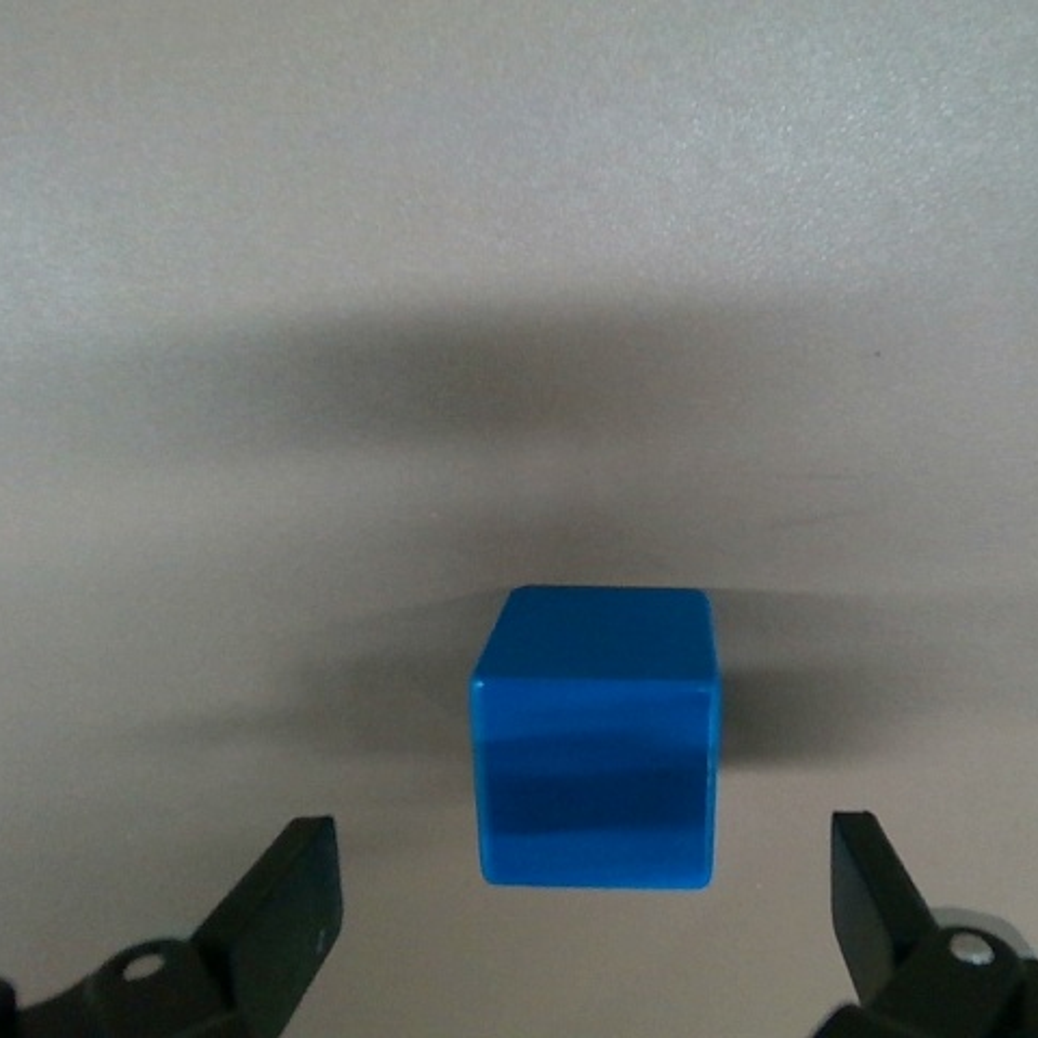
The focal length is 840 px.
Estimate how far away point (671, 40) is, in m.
0.17
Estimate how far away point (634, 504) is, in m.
0.20
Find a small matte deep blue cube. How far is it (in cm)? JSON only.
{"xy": [595, 680], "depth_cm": 16.8}
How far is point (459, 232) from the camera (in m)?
0.19
